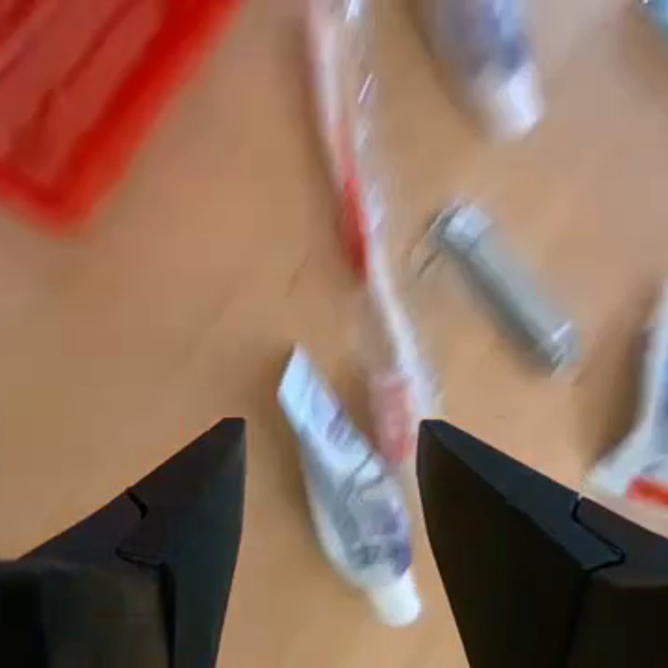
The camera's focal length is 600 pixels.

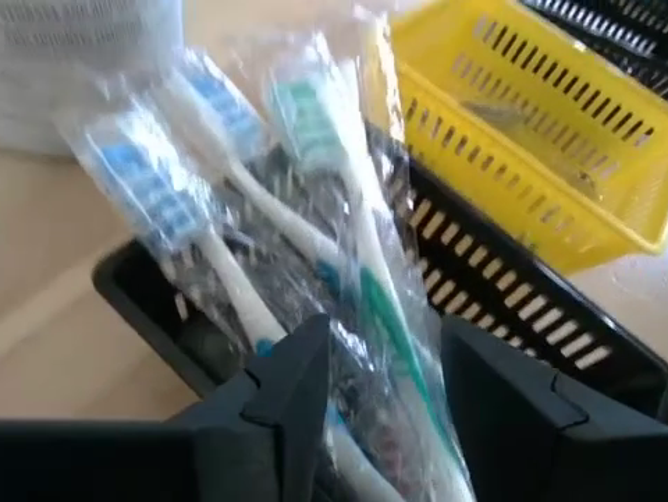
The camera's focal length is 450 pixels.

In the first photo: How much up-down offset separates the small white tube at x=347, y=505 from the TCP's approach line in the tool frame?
down: 6 centimetres
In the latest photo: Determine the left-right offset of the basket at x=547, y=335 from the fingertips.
right: 7 centimetres
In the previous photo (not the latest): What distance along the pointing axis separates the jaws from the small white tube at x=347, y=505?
7 centimetres
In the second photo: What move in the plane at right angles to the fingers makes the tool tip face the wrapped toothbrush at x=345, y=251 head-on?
left: 1 centimetre, up: 1 centimetre
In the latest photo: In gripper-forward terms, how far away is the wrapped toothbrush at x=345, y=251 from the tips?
3 centimetres
